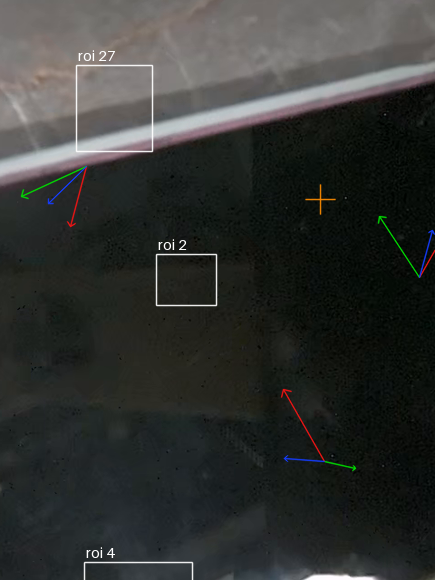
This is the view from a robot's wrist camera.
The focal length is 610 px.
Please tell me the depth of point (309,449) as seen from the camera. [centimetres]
roughly 9.6 cm
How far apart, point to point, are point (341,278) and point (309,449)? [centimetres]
roughly 2.7 cm
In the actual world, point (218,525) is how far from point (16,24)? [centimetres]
roughly 8.1 cm
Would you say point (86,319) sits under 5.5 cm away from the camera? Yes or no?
no
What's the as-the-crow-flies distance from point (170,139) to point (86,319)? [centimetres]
roughly 3.1 cm
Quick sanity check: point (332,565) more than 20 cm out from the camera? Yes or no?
no
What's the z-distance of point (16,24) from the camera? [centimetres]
roughly 9.4 cm
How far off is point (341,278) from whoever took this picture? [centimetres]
roughly 9.9 cm
